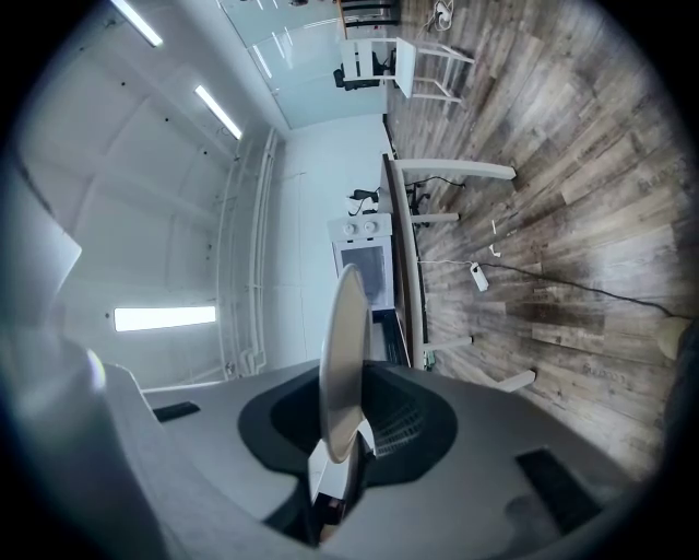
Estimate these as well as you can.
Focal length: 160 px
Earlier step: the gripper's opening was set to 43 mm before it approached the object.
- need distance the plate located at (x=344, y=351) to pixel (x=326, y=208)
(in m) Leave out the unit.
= 3.20
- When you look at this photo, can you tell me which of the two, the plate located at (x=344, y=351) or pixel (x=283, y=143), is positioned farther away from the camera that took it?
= pixel (x=283, y=143)
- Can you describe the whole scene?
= The view is a sideways, wide-angle look at a room with white walls, bright ceiling lights and a wood-patterned floor. A white microwave with two knobs sits on a table with white legs, and there is a white chair farther back. In the foreground, a gripper holds a thin, pale disc.
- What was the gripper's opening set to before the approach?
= The gripper's opening was set to 43 mm.
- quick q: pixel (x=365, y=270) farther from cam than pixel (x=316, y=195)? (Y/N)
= N
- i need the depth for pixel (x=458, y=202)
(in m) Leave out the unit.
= 1.27
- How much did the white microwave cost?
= I can't tell the price of the microwave from this photo.
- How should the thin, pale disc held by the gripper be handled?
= Keep a steady, gentle grip on it and move it slowly so it doesn't slip or knock into anything.
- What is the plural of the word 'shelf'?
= The plural of 'shelf' is 'shelves'.
